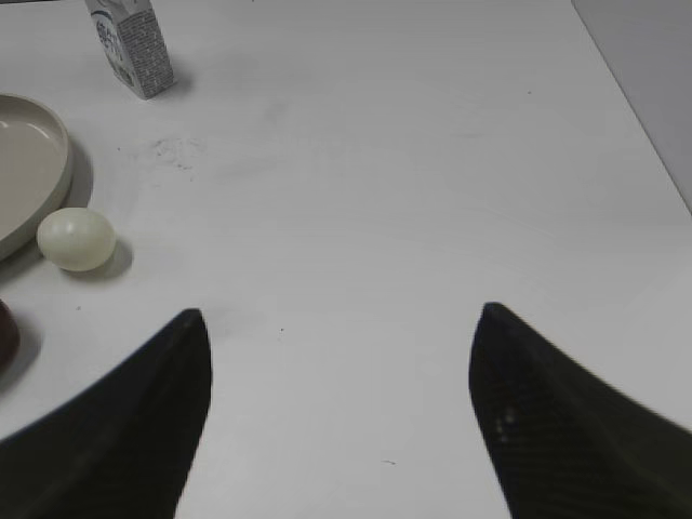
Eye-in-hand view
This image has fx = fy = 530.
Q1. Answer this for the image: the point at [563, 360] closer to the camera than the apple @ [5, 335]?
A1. Yes.

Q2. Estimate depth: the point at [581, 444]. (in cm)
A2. Its depth is about 7.4 cm.

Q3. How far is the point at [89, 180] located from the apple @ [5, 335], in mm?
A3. Looks like 161 mm.

